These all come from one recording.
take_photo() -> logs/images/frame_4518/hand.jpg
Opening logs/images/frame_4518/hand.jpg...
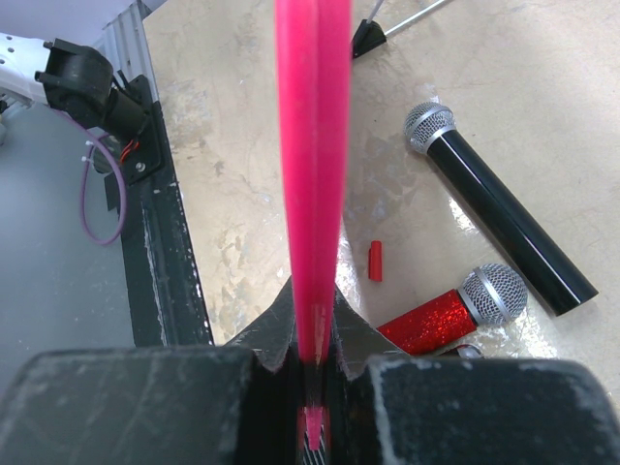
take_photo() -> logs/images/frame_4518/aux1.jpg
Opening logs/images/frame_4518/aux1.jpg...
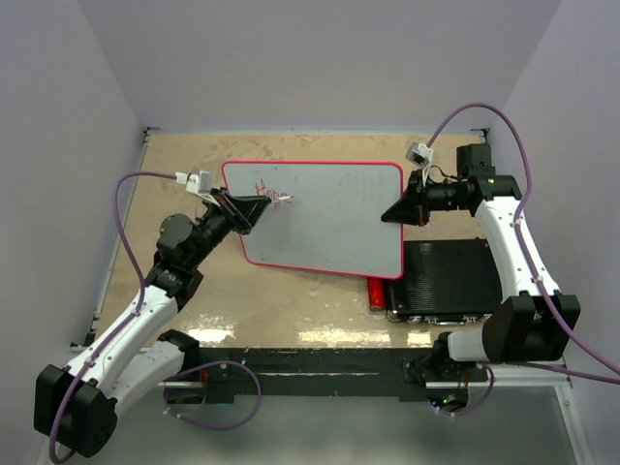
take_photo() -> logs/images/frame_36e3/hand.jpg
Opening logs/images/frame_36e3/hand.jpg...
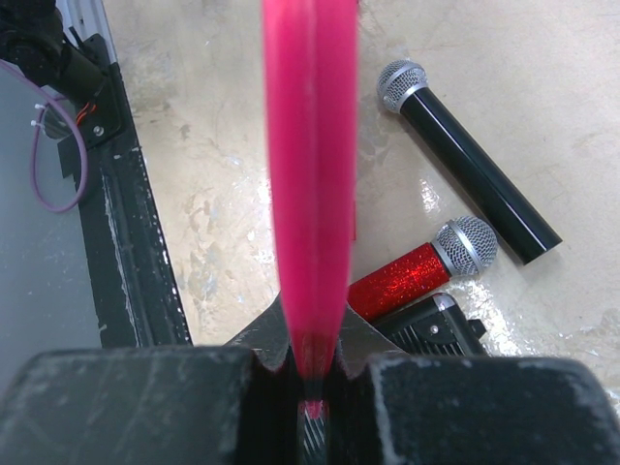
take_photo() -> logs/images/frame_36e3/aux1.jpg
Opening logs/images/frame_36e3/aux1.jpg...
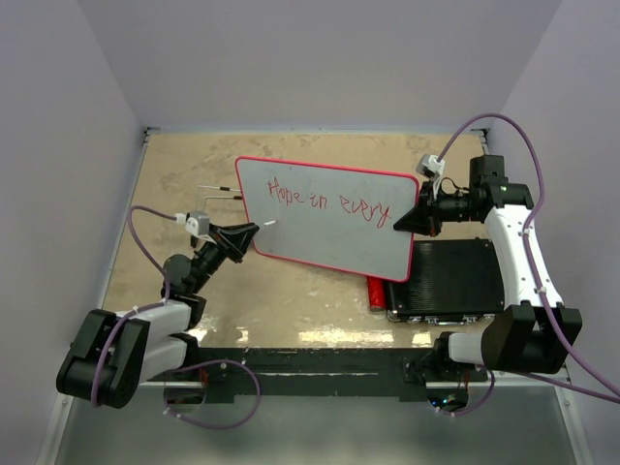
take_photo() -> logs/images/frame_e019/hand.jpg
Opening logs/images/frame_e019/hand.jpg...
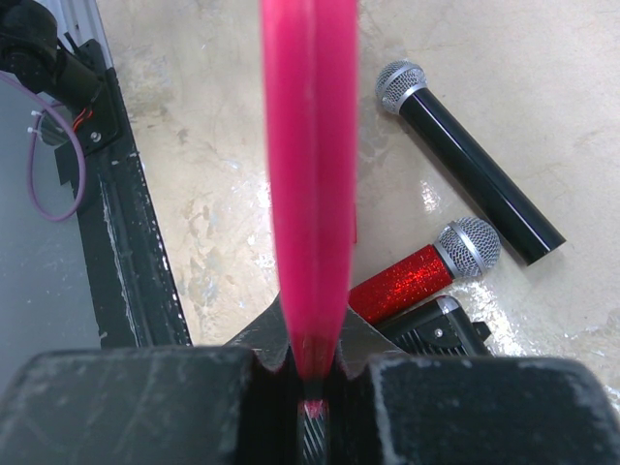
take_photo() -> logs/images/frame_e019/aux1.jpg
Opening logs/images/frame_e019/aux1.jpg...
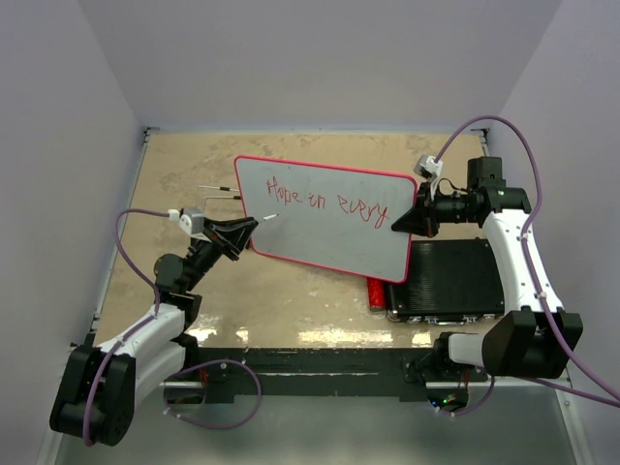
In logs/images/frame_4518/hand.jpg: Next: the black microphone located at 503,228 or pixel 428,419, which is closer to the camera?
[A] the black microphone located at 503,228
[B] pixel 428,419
B
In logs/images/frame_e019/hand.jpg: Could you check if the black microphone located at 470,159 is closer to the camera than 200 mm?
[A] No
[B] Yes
A
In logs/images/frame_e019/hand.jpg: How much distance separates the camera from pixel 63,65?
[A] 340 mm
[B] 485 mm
B
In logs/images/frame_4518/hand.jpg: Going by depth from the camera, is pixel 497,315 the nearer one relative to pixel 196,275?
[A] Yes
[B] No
A
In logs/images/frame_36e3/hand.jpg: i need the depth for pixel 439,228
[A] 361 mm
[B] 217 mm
A
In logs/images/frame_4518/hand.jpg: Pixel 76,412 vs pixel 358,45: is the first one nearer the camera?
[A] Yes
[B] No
A
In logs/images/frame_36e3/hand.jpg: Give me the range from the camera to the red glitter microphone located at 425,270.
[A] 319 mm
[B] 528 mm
A
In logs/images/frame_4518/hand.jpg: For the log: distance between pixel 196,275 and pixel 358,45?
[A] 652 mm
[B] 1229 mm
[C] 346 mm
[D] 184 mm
C
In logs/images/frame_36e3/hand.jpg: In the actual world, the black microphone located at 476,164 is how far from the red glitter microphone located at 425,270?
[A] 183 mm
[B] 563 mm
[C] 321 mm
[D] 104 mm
D
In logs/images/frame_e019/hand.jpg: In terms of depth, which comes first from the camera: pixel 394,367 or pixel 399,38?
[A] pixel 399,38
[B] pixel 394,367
B
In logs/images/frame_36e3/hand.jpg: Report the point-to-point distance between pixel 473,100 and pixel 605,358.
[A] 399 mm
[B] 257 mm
B
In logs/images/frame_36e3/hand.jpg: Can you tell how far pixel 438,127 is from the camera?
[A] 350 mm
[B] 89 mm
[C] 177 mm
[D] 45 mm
A
